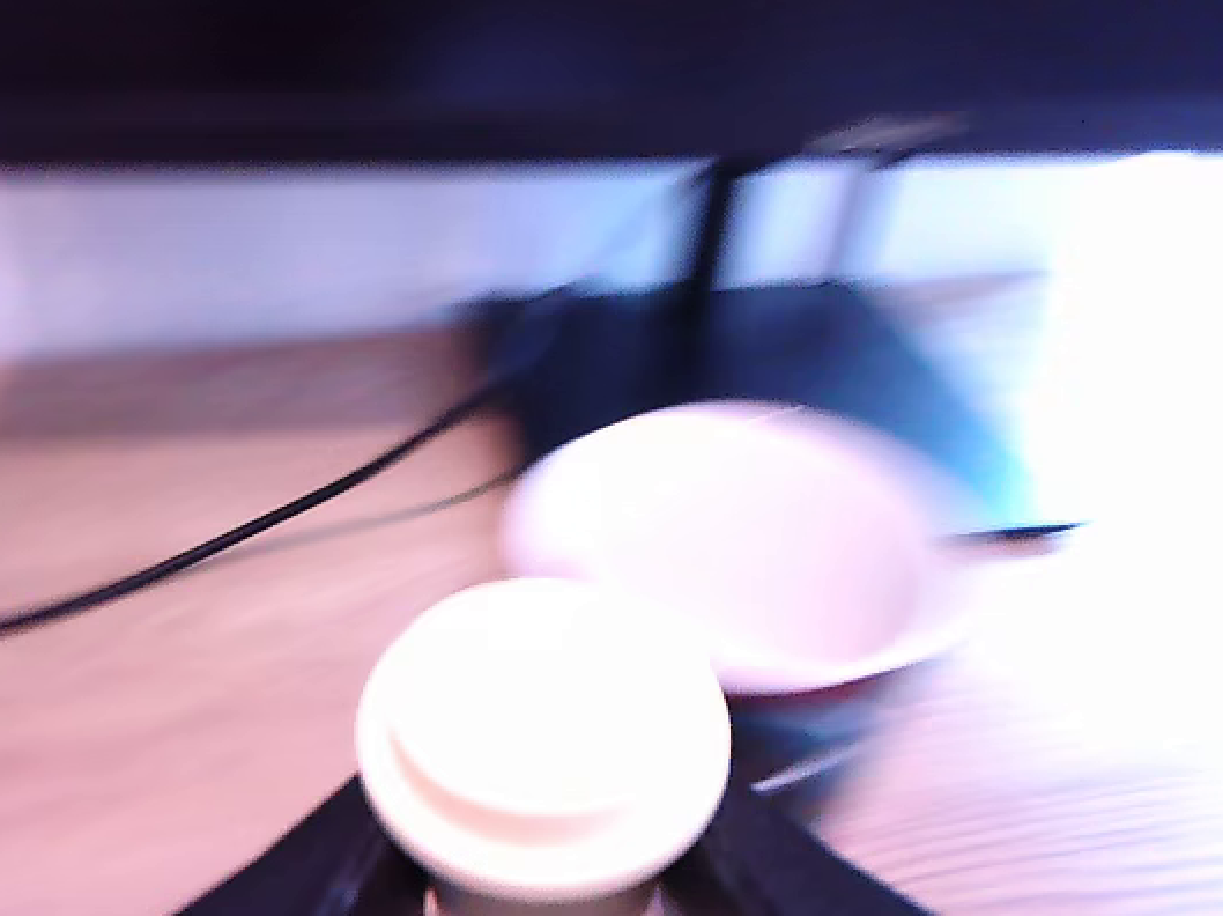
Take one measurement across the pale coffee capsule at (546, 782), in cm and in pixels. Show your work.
Physical span ≈ 3.1 cm
Endpoints: (370, 678), (674, 858)
Span in pixels = sqrt((674 - 370)^2 + (858 - 678)^2) = 353 px
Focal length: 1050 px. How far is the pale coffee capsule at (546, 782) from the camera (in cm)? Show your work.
Distance from the camera = focal length * physical span / span in pixels = 1050 * 3.1 / 353 = 9.2 cm
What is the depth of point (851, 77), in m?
0.29
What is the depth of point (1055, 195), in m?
0.55
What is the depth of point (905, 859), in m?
0.25
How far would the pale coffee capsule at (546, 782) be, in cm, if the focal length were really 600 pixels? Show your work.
Distance from the camera = focal length * physical span / span in pixels = 600 * 3.1 / 353 = 5.3 cm
